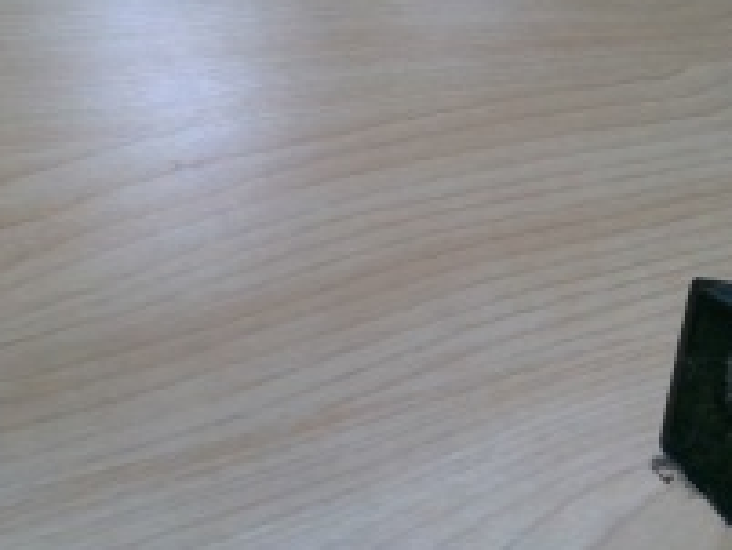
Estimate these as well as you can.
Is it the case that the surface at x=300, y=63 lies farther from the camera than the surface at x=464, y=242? yes
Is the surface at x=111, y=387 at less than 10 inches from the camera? yes
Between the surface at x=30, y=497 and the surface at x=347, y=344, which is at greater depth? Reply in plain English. Measured from the camera, the farther of the surface at x=30, y=497 and the surface at x=347, y=344 is the surface at x=347, y=344.
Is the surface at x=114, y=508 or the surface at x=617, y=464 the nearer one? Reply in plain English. Comparing the surface at x=114, y=508 with the surface at x=617, y=464, the nearer to the camera is the surface at x=114, y=508.
